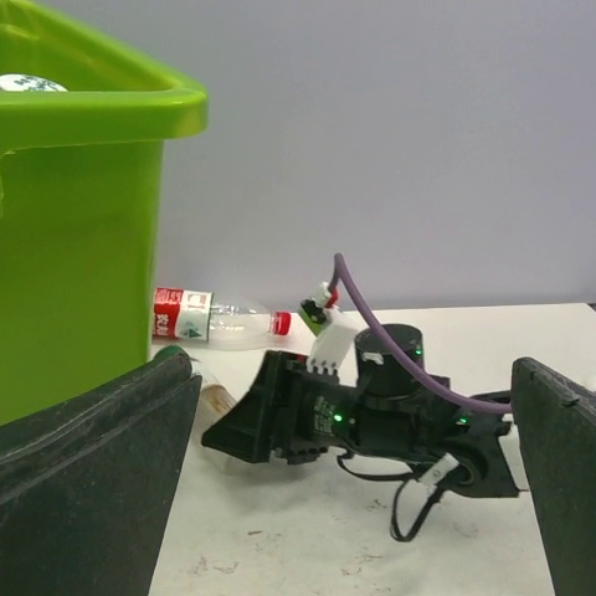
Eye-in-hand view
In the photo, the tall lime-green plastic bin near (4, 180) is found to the left of the gripper.
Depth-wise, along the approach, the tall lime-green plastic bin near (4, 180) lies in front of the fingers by 9.7 cm.
